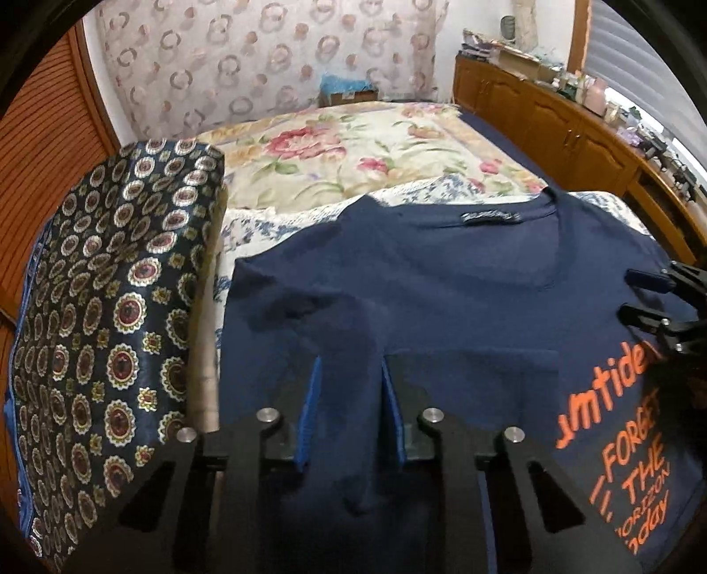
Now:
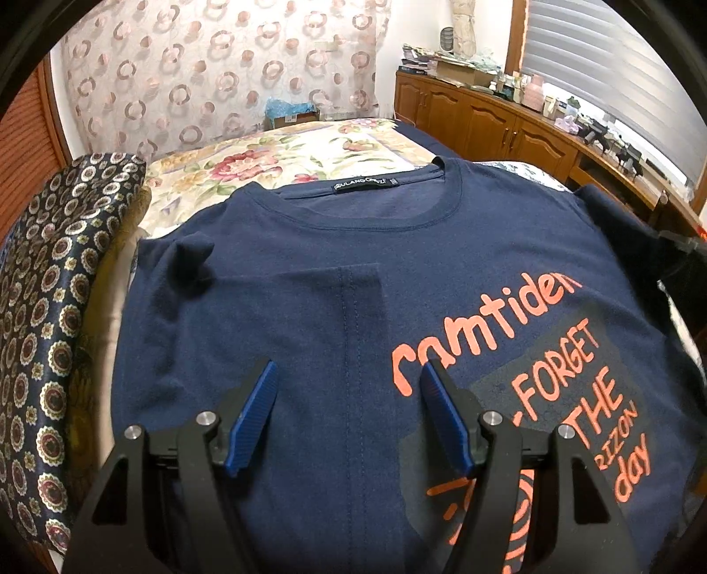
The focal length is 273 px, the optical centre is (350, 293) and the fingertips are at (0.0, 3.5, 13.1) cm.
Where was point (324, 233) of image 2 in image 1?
[464, 285]
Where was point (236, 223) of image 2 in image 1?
[359, 254]
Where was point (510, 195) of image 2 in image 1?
[609, 242]
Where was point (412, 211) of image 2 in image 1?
[538, 261]
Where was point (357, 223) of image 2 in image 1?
[493, 273]
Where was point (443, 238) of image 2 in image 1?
[566, 299]
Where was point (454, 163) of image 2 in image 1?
[565, 199]
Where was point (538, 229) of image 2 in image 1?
[632, 287]
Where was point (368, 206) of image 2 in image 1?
[498, 249]
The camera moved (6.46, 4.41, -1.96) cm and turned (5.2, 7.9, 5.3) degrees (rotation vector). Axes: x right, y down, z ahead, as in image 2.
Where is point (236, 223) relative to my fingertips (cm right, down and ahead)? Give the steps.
In image 1: (359, 254)
Lens distortion: too large to triangulate
Depth by eye ~ 18.5 cm
Right of the camera ~ -8.5 cm
Down from the camera ~ -5.2 cm
From the fingertips = (right, down, depth) - fingertips = (-8.5, -5.2, 18.5) - (0.0, 3.5, 13.1) = (-8.5, -8.7, 5.4) cm
Between the fingers? no
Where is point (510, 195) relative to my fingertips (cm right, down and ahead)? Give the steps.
In image 1: (609, 242)
Lens distortion: too large to triangulate
Depth by eye ~ 23.7 cm
Right of the camera ~ 16.8 cm
Down from the camera ~ -10.3 cm
From the fingertips = (right, down, depth) - fingertips = (16.8, -10.3, 23.7) - (0.0, 3.5, 13.1) = (16.8, -13.8, 10.6) cm
Between the fingers? no
